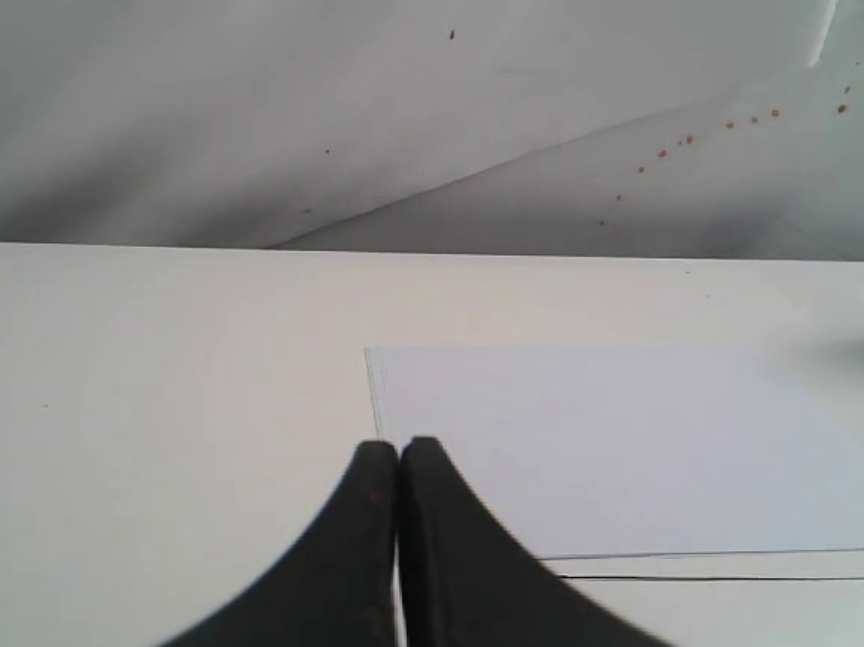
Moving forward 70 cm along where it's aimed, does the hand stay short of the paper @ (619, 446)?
No
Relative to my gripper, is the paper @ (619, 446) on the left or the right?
Right
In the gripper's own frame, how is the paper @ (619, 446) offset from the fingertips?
Right by 14.2 cm, down by 16.2 cm, forward by 30.8 cm
